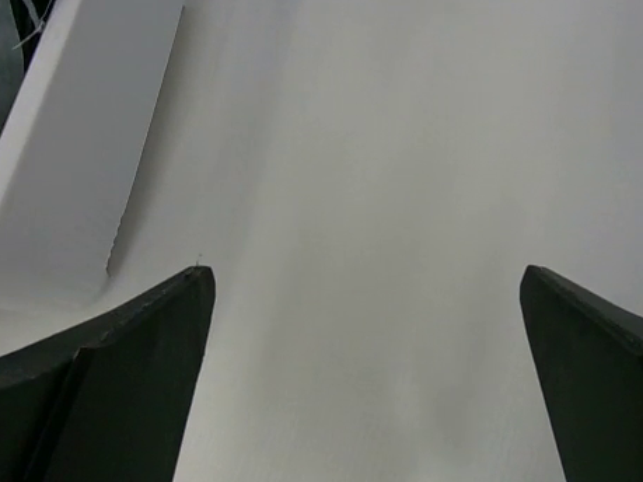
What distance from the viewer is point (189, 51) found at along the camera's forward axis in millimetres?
457

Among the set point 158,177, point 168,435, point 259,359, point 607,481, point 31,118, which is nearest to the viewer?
point 607,481

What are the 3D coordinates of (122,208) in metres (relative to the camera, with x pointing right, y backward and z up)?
(-0.135, -0.388, 0.023)

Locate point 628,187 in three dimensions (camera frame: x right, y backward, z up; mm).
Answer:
(228, -387, 40)

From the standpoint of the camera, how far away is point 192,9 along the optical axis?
1.543ft

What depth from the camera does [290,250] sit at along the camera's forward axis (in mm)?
398

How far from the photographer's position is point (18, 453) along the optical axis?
75mm

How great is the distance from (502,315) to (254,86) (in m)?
0.260

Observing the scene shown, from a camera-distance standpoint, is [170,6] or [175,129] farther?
[175,129]

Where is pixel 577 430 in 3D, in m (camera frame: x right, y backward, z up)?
(0.053, -0.110, -0.039)

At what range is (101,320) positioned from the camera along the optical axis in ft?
0.364

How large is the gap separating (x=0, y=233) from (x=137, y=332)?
0.176m

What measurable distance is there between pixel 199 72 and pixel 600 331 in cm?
41.4

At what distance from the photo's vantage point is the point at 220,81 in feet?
1.463

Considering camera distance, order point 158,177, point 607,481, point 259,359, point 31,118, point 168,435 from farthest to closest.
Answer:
1. point 158,177
2. point 259,359
3. point 31,118
4. point 168,435
5. point 607,481

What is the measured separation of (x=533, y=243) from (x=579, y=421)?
0.958ft

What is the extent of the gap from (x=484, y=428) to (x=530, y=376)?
4.6 centimetres

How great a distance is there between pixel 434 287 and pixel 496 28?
228mm

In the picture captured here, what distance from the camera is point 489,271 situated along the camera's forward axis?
37.9 cm

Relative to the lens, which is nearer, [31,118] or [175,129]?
[31,118]

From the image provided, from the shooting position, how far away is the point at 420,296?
378 millimetres

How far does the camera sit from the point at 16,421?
7.4 centimetres

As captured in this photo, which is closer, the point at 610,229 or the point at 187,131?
the point at 610,229
